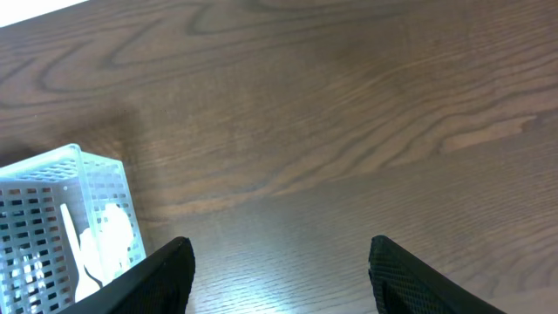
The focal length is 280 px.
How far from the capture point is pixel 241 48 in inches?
15.49

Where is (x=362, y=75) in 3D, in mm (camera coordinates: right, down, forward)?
(114, -106, 374)

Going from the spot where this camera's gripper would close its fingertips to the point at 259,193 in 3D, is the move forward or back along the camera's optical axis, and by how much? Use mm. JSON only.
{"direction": "forward", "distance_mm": 278}

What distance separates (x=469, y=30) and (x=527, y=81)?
96 mm

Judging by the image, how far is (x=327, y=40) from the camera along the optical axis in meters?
0.383

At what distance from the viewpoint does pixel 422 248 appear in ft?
1.136

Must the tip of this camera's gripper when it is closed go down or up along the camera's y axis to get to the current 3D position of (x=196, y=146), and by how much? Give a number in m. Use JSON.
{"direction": "up", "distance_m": 0.048}

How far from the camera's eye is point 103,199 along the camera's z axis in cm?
32.8

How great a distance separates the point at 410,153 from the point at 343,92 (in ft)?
0.378

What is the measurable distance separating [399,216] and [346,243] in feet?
0.244

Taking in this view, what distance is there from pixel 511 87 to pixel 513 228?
0.175 m

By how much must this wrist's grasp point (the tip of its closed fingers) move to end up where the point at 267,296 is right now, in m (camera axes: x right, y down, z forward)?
(-0.011, 0.144, 0.264)

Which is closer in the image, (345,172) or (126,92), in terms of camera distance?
(345,172)

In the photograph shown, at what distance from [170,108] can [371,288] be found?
0.355 metres

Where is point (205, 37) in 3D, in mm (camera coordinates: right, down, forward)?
(-101, -168, 400)

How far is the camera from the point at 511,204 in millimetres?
341

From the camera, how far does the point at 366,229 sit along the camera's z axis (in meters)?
0.355

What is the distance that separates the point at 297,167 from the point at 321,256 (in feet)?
0.382

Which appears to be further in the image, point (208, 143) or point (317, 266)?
point (208, 143)

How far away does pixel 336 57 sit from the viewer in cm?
37.9

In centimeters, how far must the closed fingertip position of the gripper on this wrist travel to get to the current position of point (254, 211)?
28.0

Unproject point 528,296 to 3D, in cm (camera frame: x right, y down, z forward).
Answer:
(29.6, 16.5, 33.0)

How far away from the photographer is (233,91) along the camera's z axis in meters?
0.389

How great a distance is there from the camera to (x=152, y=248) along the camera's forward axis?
379 mm

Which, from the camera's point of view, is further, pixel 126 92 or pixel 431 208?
pixel 126 92
